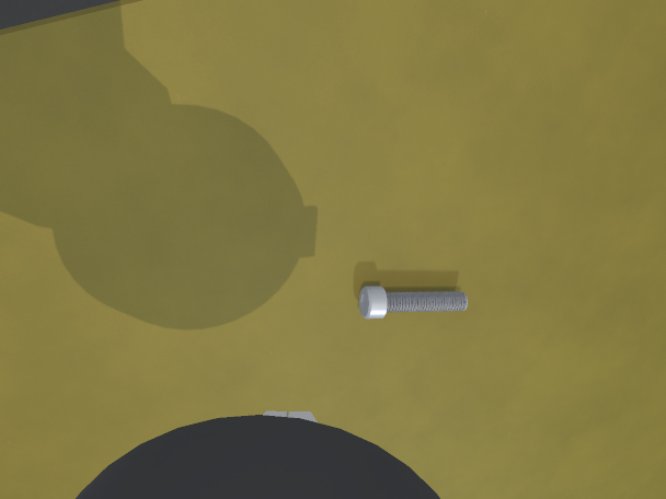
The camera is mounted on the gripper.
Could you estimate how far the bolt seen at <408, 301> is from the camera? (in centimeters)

28.2 cm

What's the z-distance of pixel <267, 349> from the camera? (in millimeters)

287 mm

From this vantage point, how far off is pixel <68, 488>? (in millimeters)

293 mm

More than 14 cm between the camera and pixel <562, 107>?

Yes

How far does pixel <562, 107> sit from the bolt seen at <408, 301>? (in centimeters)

13.7 cm

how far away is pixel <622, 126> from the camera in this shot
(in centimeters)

28.4 cm

